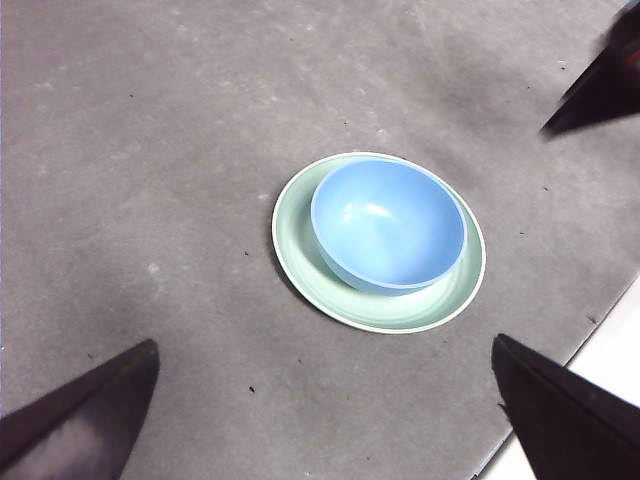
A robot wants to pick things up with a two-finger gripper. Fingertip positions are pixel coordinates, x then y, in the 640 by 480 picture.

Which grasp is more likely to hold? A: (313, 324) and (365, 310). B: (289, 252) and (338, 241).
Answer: B

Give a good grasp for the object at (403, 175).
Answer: [[381, 243], [389, 315]]

